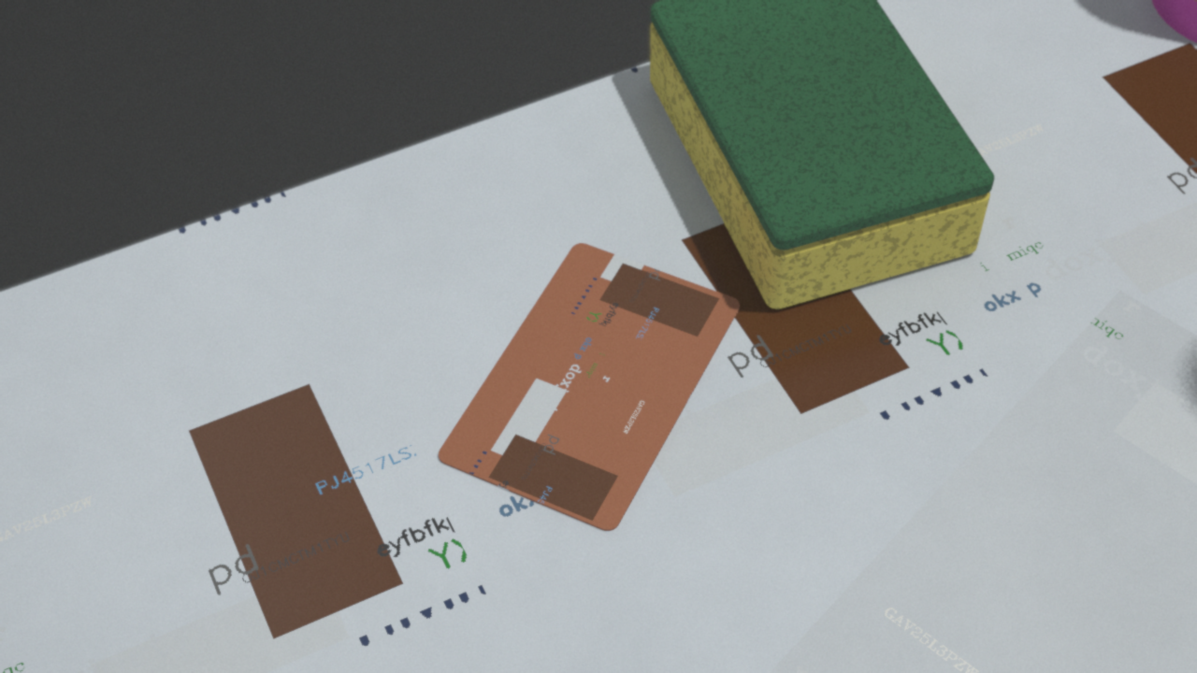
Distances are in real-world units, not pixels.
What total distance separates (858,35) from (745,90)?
0.138ft

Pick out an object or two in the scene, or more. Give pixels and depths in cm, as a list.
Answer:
- sponge (817,140): 47.2 cm

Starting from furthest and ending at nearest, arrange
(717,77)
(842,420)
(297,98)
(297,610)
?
1. (297,98)
2. (717,77)
3. (842,420)
4. (297,610)

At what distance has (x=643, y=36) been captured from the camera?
1.481 metres

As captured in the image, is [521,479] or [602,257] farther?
[602,257]

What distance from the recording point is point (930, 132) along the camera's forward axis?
47.3 cm

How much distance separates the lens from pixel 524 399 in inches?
18.04

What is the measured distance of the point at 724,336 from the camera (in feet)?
1.547

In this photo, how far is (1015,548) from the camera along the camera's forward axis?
42.8 centimetres

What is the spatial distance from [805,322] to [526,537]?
0.106m

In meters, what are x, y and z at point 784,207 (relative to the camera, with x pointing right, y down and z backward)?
(0.051, -0.036, -0.457)

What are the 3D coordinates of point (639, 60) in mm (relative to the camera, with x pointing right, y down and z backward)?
(36, -245, -1463)

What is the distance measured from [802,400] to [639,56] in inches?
41.06

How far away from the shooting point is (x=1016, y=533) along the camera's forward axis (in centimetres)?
43.1

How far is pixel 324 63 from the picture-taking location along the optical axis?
146.7 cm

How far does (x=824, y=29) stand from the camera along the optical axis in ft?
1.641

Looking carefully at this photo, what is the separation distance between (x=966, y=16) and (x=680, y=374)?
0.178 metres

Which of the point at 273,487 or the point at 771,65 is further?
the point at 771,65
